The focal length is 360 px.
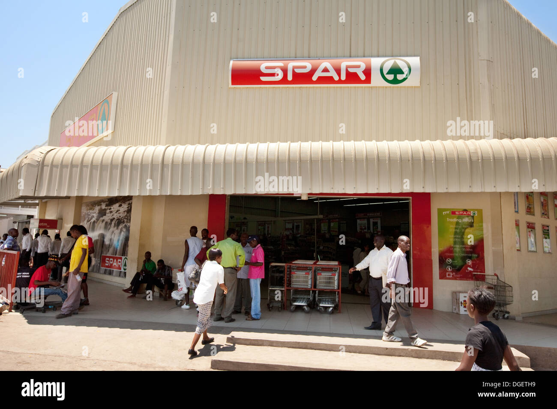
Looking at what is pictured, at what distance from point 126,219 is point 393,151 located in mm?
8885

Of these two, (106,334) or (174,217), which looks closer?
(106,334)

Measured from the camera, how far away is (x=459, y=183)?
7.50 m

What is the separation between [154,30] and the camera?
11375 mm

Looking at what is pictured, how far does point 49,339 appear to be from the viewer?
629cm

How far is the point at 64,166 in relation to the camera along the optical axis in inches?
338

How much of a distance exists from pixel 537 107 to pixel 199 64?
993 centimetres

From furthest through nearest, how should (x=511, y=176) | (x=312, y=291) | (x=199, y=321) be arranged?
1. (x=312, y=291)
2. (x=511, y=176)
3. (x=199, y=321)

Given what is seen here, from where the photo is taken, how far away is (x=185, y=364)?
5.41 metres

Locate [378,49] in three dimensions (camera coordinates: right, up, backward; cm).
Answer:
(273, 421, -973)

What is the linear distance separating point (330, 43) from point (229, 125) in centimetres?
363

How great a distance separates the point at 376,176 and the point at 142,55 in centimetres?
882

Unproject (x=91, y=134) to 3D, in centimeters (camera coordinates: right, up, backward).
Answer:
(-748, 281, -1430)

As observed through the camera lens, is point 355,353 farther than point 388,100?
No

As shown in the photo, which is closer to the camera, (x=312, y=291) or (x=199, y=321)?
(x=199, y=321)

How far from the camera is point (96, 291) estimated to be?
441 inches

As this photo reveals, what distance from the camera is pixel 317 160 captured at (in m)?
7.78

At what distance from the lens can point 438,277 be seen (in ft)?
30.5

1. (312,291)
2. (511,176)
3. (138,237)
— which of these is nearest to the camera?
(511,176)

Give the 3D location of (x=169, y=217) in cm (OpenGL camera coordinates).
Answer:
(-318, -37, -1041)

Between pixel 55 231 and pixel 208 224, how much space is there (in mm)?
11354

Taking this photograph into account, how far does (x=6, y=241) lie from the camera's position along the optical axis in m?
11.1
